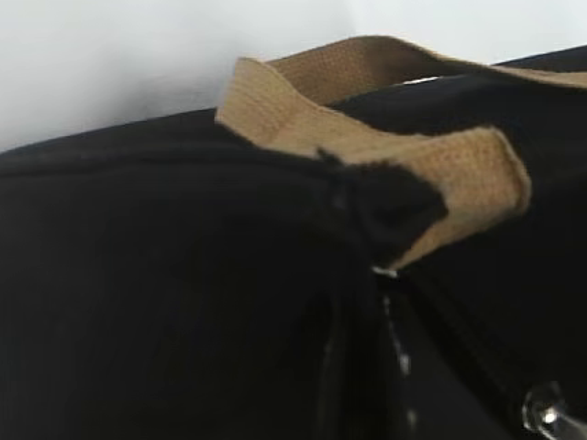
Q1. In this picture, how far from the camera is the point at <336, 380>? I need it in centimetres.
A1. I'd estimate 9.1 centimetres.

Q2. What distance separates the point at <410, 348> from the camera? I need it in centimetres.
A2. I'd say 9.6 centimetres.

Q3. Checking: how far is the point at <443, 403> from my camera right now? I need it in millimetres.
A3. About 83 millimetres from the camera.

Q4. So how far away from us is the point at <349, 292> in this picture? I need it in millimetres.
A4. The camera is 103 millimetres from the point at <349, 292>.

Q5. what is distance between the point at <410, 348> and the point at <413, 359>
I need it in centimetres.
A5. The distance is about 0.3 centimetres.

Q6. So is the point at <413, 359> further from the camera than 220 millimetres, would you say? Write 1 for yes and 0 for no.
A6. 0

